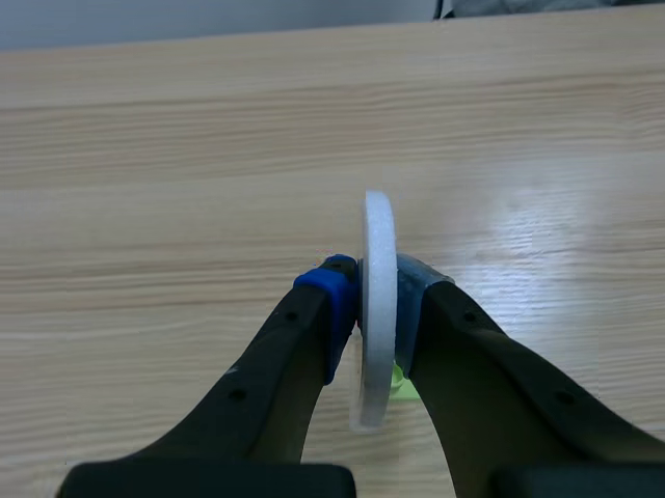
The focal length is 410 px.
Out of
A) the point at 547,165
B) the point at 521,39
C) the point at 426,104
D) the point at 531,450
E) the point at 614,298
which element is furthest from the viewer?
the point at 521,39

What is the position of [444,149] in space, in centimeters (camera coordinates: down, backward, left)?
(-6.8, -26.1, -6.9)

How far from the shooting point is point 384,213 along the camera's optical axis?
4.35 inches

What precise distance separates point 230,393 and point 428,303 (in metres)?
0.054

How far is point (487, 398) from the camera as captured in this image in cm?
7.8

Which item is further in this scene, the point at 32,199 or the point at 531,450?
the point at 32,199

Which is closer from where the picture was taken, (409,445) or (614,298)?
(409,445)

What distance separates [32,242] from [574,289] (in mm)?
320

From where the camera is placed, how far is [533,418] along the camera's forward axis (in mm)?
64

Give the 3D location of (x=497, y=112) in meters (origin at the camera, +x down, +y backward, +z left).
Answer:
(-0.097, -0.272, -0.108)

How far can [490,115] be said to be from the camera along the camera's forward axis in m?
0.271

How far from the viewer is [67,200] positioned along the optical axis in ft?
0.871

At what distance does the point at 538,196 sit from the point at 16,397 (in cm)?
31.1

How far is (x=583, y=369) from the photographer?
19.8cm

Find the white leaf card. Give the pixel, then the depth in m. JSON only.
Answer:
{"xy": [376, 250], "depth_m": 0.103}

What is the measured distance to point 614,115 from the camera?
0.870ft

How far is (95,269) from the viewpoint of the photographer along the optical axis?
9.50 inches

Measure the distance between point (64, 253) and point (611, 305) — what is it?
0.313 metres
